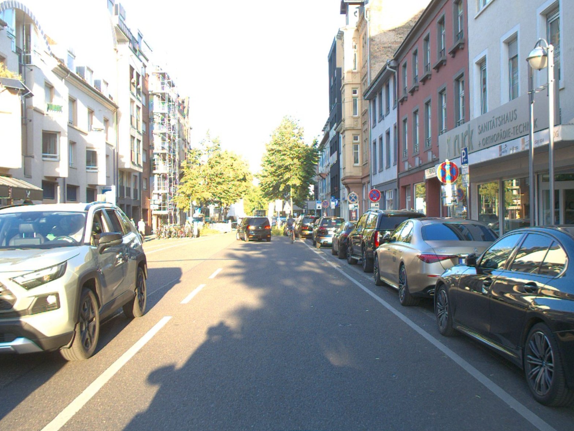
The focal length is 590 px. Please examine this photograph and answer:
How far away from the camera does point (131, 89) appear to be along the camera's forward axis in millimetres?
51237

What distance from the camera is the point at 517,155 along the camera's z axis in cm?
1513

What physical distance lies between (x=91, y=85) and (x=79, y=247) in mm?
39946

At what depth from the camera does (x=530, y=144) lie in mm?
12935

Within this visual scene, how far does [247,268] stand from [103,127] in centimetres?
2878

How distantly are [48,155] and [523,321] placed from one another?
33.3 metres

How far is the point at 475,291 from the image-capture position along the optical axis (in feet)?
22.1

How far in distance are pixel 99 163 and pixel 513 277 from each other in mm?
40398

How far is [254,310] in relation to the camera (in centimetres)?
953

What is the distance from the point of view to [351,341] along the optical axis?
23.9ft

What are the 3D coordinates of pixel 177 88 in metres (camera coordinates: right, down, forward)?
(-12.76, -14.21, 69.38)

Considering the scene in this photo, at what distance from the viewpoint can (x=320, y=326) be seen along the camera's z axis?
828 cm

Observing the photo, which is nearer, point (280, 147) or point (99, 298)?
point (99, 298)

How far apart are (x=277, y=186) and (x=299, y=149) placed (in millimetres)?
10846

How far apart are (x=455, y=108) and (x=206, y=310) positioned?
52.0ft

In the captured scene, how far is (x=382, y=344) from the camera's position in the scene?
7117 millimetres

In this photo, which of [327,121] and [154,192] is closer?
[154,192]

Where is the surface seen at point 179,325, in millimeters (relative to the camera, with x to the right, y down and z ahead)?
(-1499, 1453, 8260)

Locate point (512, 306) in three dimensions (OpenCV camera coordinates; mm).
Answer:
(2174, 833, 5741)

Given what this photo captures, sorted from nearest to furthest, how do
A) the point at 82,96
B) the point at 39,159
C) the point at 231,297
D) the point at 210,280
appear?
the point at 231,297, the point at 210,280, the point at 39,159, the point at 82,96

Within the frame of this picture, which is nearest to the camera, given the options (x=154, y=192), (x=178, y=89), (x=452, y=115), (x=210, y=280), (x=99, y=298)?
(x=99, y=298)

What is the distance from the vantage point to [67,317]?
5670 mm

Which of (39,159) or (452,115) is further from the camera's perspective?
(39,159)
